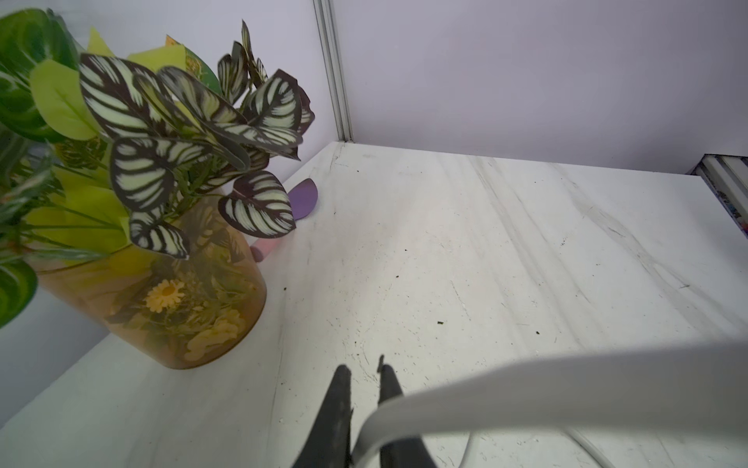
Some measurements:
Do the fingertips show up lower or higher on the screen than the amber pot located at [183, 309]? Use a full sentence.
In the photo, the fingertips appear lower than the amber pot located at [183, 309].
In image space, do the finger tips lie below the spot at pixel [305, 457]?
No.
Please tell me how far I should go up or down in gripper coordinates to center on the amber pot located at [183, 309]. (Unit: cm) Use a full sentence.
The up/down offset of the amber pot located at [183, 309] from the tool axis, in the gripper's frame, is 8.6 centimeters down.
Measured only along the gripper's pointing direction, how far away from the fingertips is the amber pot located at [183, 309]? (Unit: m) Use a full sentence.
Moving straight along its axis, the tool tip reaches the level of the amber pot located at [183, 309] after 0.127 meters.
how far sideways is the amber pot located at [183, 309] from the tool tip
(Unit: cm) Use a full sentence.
The sideways correction needed to align the end effector with the amber pot located at [183, 309] is 17.4 centimeters left.
